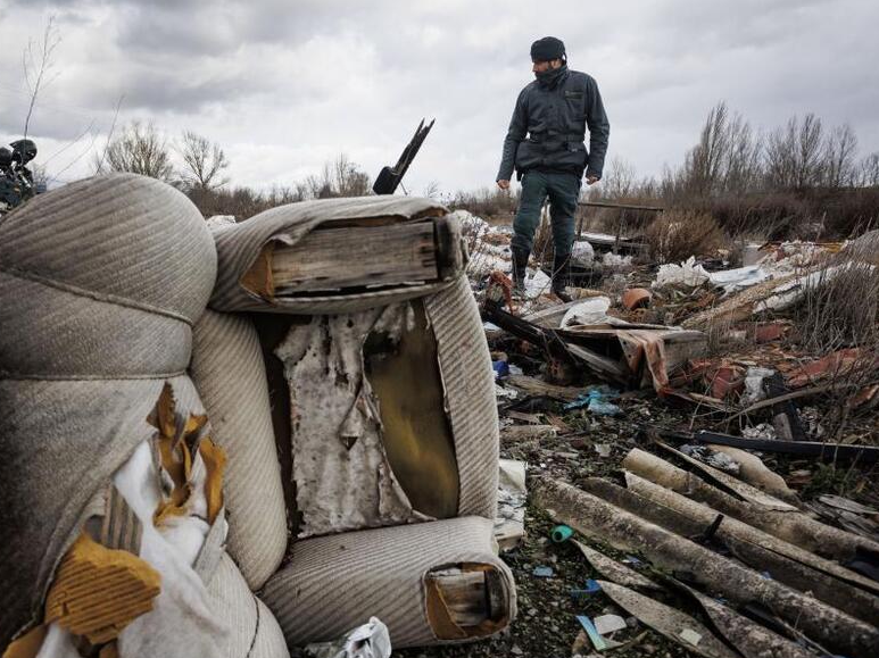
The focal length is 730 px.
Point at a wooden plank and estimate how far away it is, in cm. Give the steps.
Pixel: (355, 259)
Opposite edges: (271, 271), (434, 248)
Size in the image = sqrt((434 - 271)^2 + (271 - 248)^2) = 165 px
True size ≈ 34.5 cm
Depth = focal length * true size / size in the image = 730 * 34.5 / 165 = 152.6 cm
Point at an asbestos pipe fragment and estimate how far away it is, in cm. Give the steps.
Pixel: (708, 567)
Opposite edges: (535, 482), (876, 649)
Size in the image = sqrt((876 - 535)^2 + (649 - 482)^2) = 380 px
True size ≈ 99.9 cm
Depth = focal length * true size / size in the image = 730 * 99.9 / 380 = 191.9 cm
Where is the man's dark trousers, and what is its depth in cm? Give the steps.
Pixel: (557, 213)
Opposite edges: (523, 265), (555, 172)
Size in the image = sqrt((555 - 523)^2 + (265 - 172)^2) = 98 px
True size ≈ 60.6 cm
Depth = focal length * true size / size in the image = 730 * 60.6 / 98 = 451.4 cm
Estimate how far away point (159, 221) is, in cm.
132.2
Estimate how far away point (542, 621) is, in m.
1.799
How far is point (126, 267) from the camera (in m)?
1.272
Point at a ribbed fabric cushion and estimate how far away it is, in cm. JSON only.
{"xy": [64, 369], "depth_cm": 121.8}
